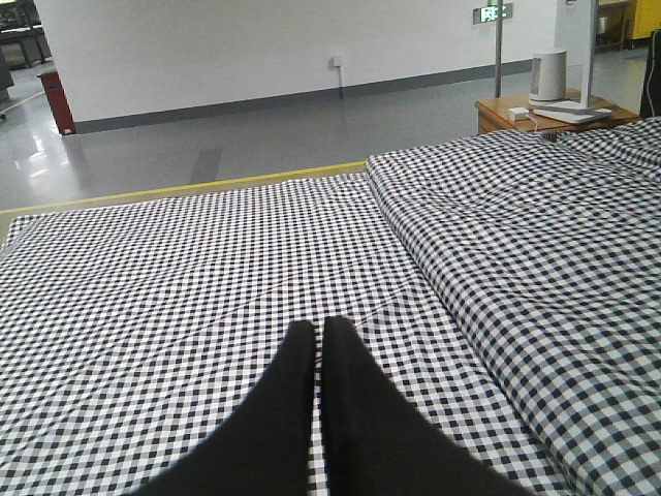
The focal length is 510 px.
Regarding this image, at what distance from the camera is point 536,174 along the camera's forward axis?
113.0 centimetres

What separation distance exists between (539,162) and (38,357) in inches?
43.19

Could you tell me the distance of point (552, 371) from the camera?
61.0 cm

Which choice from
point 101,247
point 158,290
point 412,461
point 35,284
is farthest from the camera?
point 101,247

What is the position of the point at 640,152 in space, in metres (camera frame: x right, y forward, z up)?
(0.775, 1.236, 0.178)

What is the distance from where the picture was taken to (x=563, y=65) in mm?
1857

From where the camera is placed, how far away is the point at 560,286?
2.508 feet

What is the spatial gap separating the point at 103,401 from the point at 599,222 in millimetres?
858

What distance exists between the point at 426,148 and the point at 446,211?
1.329 ft

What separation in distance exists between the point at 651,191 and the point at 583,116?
814 mm

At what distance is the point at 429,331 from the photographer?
2.678ft

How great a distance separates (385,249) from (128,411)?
1.891 feet

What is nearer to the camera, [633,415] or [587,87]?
[633,415]

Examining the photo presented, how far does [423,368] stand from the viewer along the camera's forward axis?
0.75 meters

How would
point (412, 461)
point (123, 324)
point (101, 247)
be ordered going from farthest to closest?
1. point (101, 247)
2. point (123, 324)
3. point (412, 461)

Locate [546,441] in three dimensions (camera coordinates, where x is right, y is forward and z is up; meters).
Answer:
(0.254, 0.572, -0.239)

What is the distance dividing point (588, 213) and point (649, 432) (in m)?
0.51

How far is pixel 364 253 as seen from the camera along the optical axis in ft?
3.53

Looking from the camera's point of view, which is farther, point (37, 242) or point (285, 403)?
point (37, 242)

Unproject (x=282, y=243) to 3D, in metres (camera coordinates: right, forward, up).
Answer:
(-0.082, 1.165, -0.039)

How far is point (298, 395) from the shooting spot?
0.08 meters

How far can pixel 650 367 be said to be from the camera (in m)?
0.58

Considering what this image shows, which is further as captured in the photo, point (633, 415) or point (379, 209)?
point (379, 209)
